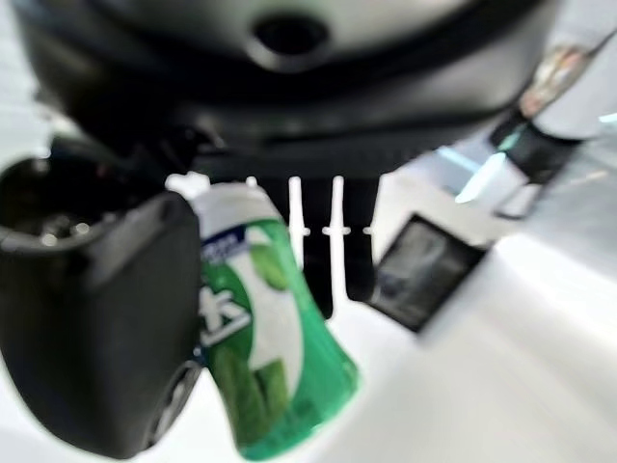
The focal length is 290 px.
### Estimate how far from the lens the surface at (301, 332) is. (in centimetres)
8.3 centimetres

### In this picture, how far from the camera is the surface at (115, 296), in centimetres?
5.2 centimetres

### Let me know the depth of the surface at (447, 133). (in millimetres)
60 millimetres

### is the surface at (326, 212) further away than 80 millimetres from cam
Yes

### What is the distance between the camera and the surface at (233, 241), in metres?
0.082 metres

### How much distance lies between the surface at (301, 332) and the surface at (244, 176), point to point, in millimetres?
47 millimetres

